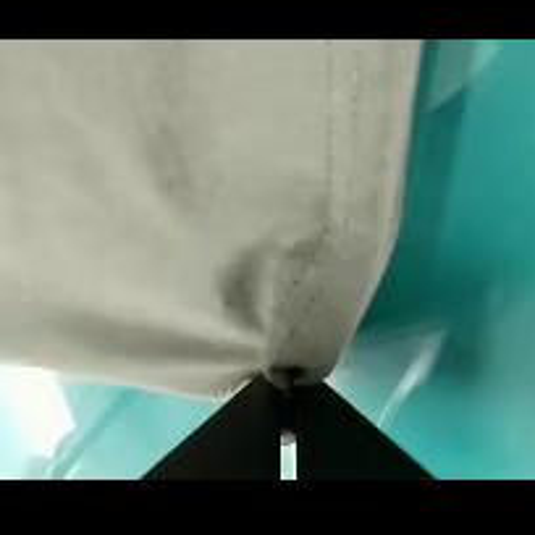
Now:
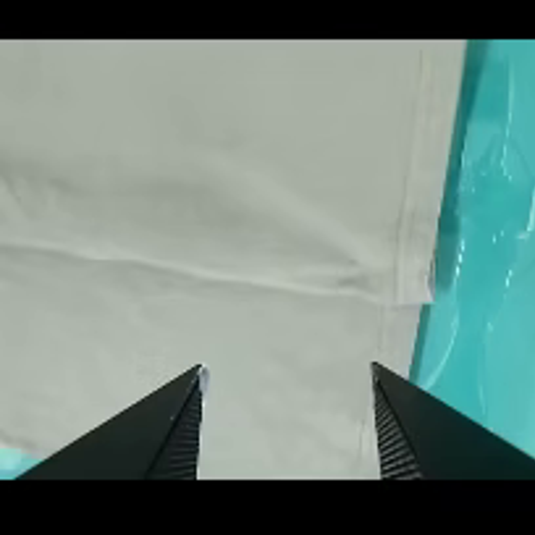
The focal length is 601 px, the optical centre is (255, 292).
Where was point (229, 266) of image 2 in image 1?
out of view
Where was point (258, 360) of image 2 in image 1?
out of view
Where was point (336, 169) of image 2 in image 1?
out of view
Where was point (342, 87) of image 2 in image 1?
out of view
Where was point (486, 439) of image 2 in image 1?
on the gripper
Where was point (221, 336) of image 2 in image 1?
out of view
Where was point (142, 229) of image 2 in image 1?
out of view
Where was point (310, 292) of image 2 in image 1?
out of view
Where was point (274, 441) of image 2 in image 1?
out of view
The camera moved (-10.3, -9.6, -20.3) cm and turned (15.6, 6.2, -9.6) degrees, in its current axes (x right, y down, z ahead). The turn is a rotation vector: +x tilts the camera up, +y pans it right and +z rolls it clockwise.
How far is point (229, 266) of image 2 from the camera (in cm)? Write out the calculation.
Same point in image 1: out of view, so can't triangulate
Depth by eye ≈ 34.5 cm
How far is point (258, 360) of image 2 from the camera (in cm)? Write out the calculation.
Same point in image 1: out of view, so can't triangulate
Depth by eye ≈ 35.9 cm
